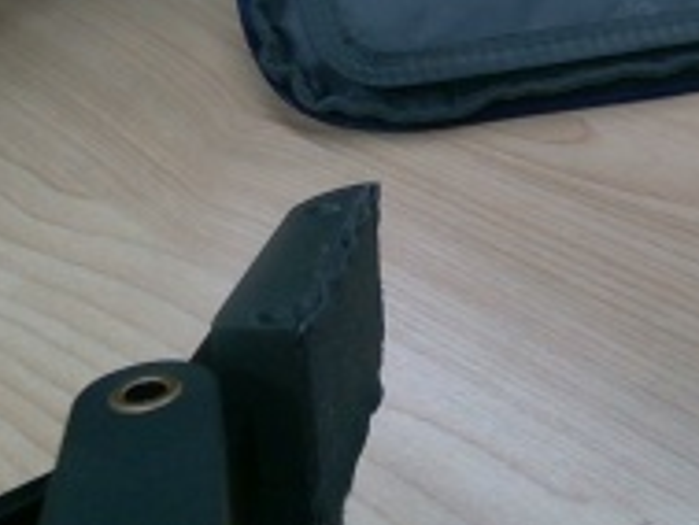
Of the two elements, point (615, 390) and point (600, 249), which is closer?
point (615, 390)

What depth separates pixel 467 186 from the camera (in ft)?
0.733

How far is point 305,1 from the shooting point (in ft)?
0.771

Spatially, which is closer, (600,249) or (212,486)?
(212,486)

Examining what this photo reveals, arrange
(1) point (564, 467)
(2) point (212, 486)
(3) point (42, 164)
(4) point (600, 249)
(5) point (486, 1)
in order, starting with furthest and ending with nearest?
(3) point (42, 164), (5) point (486, 1), (4) point (600, 249), (1) point (564, 467), (2) point (212, 486)

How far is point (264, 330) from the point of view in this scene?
0.073 m

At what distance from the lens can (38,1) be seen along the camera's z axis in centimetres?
29.8

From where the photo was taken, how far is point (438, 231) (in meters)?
0.218

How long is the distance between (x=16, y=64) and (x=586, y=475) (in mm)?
220

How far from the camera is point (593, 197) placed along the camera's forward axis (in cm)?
21.4

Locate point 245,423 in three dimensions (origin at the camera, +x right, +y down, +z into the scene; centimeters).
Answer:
(-0.9, 1.4, 7.7)

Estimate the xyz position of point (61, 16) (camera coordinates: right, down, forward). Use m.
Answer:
(-0.096, -0.085, 0.291)

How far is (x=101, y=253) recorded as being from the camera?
0.764 feet

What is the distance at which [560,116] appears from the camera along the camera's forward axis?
231 mm

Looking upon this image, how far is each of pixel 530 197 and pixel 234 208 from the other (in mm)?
82

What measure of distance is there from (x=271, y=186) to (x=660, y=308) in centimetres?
11.2

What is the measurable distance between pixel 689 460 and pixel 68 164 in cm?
19.0

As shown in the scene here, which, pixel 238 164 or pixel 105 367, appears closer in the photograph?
pixel 105 367

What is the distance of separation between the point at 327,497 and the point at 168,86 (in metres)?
0.206

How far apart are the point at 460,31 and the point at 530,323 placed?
8.8 cm

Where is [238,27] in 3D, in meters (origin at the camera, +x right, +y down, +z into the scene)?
(-0.036, -0.079, 0.275)

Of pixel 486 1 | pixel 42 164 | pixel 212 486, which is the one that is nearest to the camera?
pixel 212 486

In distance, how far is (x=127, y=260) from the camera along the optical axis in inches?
9.05
